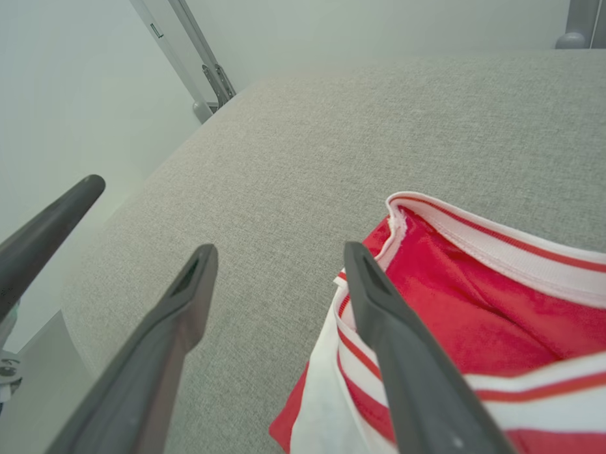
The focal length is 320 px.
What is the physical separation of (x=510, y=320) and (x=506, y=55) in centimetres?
28.6

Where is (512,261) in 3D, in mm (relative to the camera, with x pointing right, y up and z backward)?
(100, -16, -164)

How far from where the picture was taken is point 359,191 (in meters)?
0.266

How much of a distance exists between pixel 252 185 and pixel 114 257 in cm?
19.1

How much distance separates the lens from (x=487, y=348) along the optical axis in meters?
0.158

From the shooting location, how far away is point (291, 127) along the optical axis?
370mm

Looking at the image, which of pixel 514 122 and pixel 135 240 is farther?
pixel 135 240

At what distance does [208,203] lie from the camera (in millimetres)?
339

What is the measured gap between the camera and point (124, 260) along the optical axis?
0.345m

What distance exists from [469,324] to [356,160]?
0.553 feet

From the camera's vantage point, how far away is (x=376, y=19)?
2.261ft

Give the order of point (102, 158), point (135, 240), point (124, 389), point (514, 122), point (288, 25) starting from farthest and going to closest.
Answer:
point (288, 25) → point (102, 158) → point (135, 240) → point (514, 122) → point (124, 389)

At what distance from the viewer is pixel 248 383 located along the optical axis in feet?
0.682

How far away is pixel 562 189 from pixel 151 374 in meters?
0.242

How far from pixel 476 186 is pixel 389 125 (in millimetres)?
107

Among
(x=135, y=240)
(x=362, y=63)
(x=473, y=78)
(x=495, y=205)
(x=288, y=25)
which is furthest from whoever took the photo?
(x=288, y=25)

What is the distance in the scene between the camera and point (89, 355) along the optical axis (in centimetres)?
30.3

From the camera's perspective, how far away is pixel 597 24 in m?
0.505

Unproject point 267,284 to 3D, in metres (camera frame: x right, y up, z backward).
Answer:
(-0.028, -0.044, -0.245)

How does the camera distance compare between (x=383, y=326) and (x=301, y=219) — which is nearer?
(x=383, y=326)

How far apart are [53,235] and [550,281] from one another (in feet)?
0.771

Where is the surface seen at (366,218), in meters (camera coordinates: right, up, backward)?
(0.047, 0.006, -0.246)
